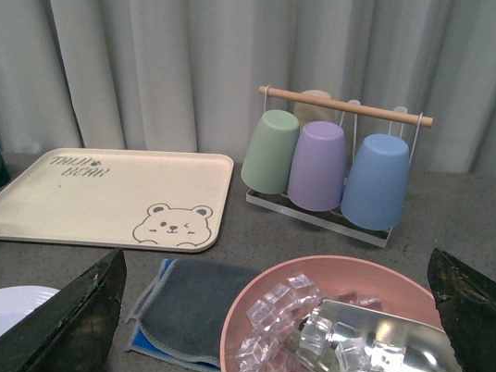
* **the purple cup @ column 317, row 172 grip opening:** 6.9 cm
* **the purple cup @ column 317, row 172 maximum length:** 12.1 cm
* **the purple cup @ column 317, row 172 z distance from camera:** 47.7 cm
